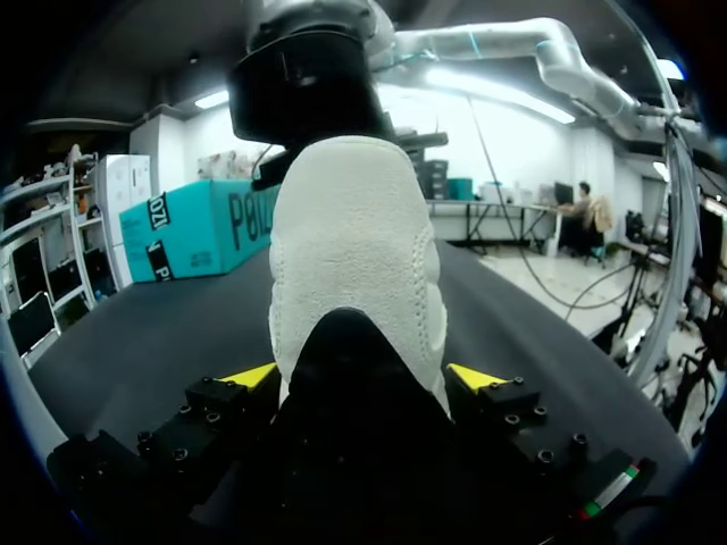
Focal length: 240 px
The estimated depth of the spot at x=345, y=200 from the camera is 3.1 inches.
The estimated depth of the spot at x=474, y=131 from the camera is 103.0 inches.
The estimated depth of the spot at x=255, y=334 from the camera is 7.3 inches.
